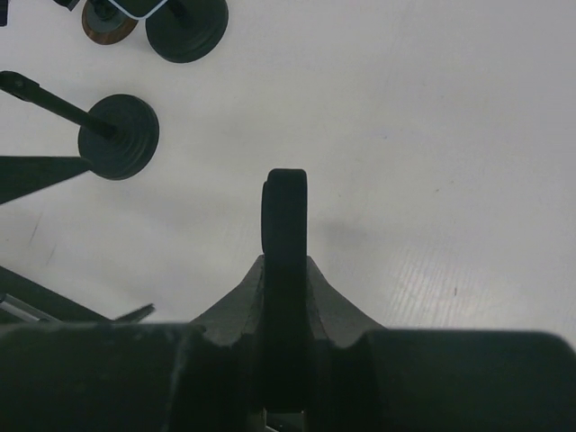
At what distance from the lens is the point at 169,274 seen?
415 mm

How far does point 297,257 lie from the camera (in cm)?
11.4

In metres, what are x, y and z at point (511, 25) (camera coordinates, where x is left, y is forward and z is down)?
(-0.233, 0.363, -0.204)

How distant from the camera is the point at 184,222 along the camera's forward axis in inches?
16.53

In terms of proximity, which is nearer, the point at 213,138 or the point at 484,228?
the point at 484,228

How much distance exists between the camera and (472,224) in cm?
34.6

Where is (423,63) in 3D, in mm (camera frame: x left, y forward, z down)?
(-146, 379, -171)

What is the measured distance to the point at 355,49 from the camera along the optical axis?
40.0 centimetres

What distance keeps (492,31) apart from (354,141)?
0.183 m

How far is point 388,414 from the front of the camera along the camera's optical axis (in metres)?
0.030

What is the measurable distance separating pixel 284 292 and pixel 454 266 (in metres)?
0.288

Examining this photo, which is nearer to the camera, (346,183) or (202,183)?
(346,183)

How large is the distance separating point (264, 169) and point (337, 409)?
0.363 metres

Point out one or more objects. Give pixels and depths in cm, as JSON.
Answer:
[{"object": "empty phone stand", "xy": [117, 135], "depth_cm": 43.7}, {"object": "black phone", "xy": [284, 202], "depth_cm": 11.9}]

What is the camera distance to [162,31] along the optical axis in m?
0.446

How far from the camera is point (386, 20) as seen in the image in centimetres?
39.6

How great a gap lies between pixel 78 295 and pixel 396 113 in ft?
1.450

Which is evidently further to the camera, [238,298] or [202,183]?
[202,183]
